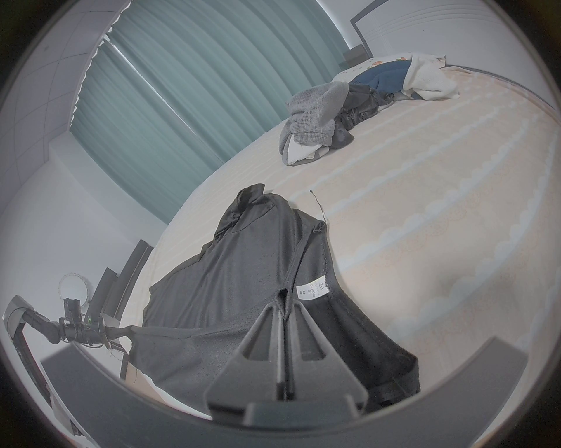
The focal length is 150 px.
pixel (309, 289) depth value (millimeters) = 140
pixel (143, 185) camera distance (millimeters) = 1611
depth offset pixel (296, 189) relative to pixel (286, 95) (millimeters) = -836
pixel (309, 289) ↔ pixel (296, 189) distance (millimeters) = 191
